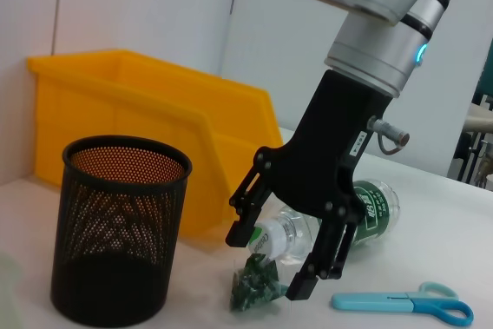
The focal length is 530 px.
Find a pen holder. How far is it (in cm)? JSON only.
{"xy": [117, 229], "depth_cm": 32.3}
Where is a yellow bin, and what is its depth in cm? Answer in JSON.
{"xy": [147, 121], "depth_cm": 44.8}
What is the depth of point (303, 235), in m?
0.45
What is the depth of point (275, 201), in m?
0.58
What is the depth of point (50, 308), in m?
0.35
